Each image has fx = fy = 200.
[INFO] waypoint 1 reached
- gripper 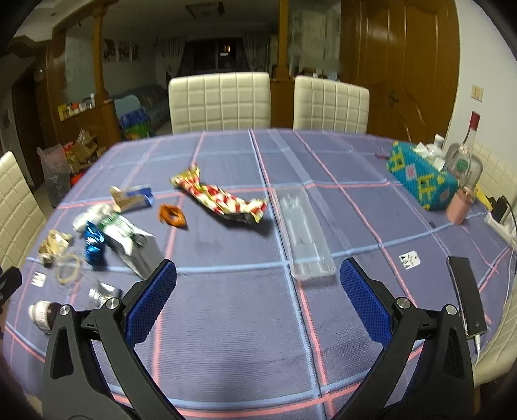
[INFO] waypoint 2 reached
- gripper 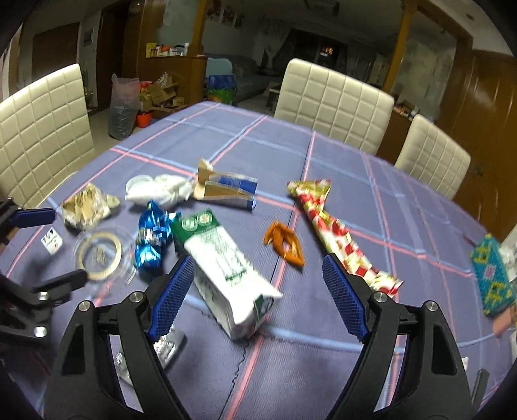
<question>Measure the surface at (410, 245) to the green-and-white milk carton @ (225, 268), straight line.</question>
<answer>It's about 0.314 metres.</answer>
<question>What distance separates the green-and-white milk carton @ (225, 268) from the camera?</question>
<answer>Maybe 0.131 metres.</answer>
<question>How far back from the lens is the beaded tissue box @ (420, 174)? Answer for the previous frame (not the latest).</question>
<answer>I'd estimate 0.343 metres.</answer>
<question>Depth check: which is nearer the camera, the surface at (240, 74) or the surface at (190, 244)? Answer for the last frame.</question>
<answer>Pretty sure it's the surface at (190, 244).</answer>
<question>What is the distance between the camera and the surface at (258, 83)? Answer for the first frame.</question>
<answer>About 0.661 metres from the camera.</answer>
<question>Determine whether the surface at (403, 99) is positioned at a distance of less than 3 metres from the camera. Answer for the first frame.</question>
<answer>Yep</answer>
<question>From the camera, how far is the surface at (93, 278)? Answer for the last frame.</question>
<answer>About 0.139 metres from the camera.</answer>
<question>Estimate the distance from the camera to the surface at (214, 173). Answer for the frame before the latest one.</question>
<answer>Somewhere near 0.405 metres.</answer>
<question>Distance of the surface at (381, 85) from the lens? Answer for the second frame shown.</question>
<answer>3.092 metres, roughly.</answer>
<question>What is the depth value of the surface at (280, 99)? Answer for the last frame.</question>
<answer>0.586 metres.</answer>
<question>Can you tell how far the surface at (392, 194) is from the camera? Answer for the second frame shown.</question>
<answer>0.373 metres.</answer>
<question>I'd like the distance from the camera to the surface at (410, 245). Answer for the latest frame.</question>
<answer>Roughly 0.264 metres from the viewpoint.</answer>
